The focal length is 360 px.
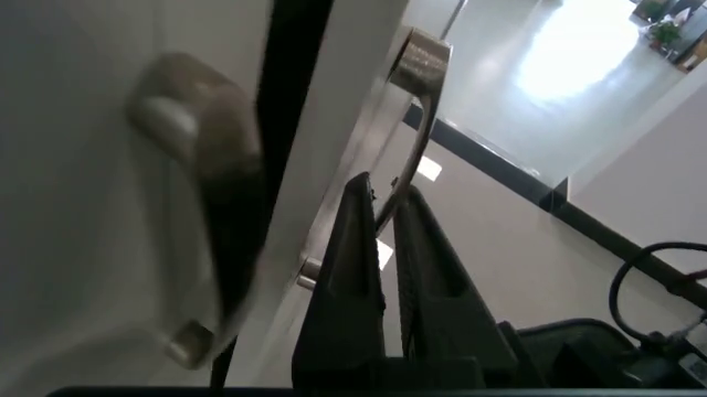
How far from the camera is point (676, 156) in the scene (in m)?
0.941

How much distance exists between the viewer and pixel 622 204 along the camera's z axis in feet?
3.469

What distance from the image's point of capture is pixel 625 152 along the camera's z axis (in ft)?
3.318

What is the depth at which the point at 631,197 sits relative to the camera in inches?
40.85
